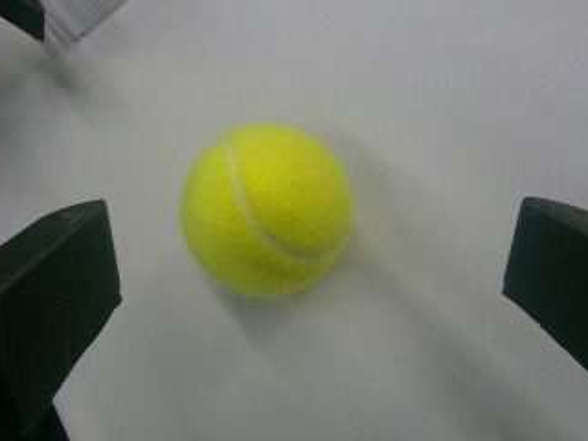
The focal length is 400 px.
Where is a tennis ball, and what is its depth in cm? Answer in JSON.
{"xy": [265, 203], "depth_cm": 12.8}
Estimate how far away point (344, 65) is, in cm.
21.9
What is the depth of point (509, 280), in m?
0.089
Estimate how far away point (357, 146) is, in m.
0.195
